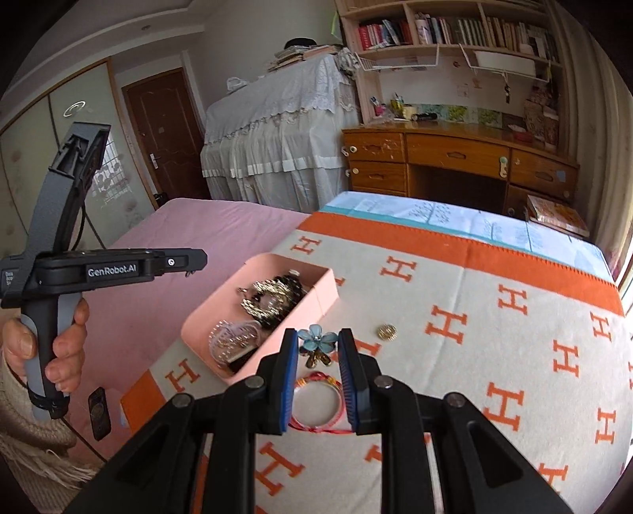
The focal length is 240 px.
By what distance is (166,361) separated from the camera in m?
0.287

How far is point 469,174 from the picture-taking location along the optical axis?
971mm

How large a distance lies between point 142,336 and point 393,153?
123.6cm

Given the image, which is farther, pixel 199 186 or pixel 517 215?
pixel 199 186

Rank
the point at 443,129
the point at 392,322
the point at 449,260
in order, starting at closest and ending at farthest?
the point at 392,322
the point at 449,260
the point at 443,129

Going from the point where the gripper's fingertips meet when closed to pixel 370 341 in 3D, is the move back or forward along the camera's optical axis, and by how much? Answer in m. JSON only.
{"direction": "forward", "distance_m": 0.128}

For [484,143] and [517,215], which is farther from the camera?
[517,215]

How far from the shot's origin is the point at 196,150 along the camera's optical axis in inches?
105.20

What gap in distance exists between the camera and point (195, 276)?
26.93 inches

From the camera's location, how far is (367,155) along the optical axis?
1.118m

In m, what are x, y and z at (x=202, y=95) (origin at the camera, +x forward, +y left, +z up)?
(2.239, 1.489, 2.290)

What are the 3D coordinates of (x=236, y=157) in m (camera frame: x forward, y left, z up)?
(1.591, 0.607, 0.863)

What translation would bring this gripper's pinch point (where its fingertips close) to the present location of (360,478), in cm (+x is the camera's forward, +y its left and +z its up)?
(1.8, -3.5, -13.8)

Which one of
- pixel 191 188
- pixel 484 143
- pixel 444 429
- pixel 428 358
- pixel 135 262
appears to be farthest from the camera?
pixel 191 188

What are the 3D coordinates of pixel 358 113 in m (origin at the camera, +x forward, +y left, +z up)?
(1.245, -0.251, 0.983)

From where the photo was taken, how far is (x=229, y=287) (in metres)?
0.326

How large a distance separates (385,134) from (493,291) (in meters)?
0.993

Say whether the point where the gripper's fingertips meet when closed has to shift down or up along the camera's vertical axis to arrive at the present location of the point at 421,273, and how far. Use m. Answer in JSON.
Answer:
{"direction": "up", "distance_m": 0.035}

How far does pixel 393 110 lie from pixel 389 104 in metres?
0.096

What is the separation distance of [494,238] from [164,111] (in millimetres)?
3494

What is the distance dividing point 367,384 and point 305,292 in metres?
0.254

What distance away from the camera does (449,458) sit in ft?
0.152

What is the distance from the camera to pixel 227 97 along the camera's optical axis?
1611 mm

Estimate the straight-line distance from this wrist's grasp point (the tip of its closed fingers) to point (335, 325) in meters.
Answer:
0.160

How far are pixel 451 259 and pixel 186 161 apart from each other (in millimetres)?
3343

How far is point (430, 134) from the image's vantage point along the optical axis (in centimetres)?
85.1

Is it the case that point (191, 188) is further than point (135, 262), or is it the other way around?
point (191, 188)
